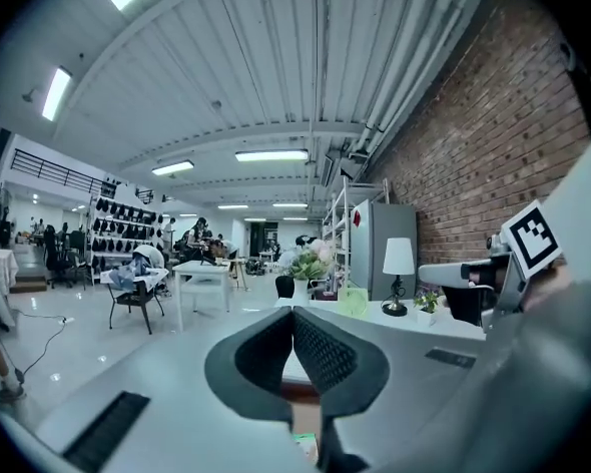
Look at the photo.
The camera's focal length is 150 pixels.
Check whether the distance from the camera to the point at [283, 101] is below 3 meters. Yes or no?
Yes

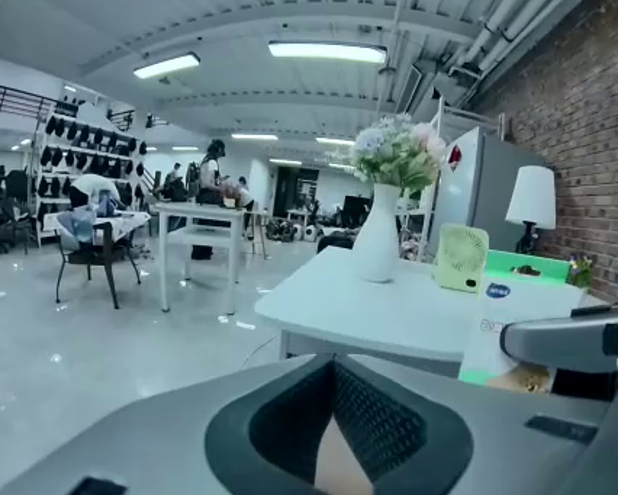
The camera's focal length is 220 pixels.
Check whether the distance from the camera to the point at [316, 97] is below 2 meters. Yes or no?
No

